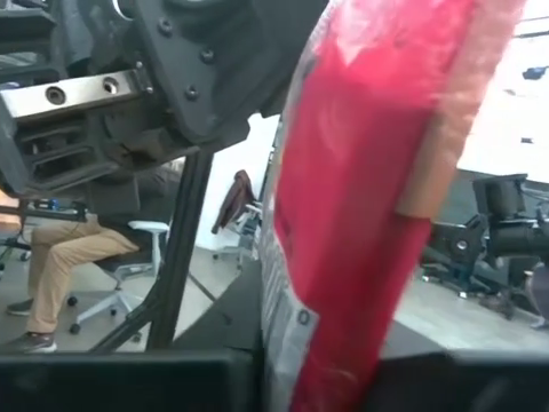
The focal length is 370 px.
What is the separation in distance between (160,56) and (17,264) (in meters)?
3.557

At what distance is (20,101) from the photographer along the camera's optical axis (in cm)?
10.6

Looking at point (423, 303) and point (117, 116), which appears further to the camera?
point (423, 303)

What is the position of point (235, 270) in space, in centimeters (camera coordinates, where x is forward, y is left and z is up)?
(448.8, 48.7, -78.8)

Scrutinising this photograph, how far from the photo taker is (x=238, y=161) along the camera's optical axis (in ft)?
15.640

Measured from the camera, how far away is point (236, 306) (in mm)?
74

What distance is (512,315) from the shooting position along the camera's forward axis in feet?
16.190

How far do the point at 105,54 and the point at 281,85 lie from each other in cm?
6.8

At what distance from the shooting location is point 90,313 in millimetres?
2408

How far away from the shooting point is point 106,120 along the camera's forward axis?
138mm

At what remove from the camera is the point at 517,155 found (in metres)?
4.446

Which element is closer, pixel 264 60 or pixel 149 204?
pixel 264 60

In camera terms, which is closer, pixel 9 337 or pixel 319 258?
pixel 319 258

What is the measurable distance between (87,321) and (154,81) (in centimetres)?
267.1

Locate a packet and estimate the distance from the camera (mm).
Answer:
(339,332), 57 mm

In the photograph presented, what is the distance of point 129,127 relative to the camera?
14.5cm

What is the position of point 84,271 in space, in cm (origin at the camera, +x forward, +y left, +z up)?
(253.5, 135.7, -46.9)

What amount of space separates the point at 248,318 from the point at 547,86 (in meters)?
5.303
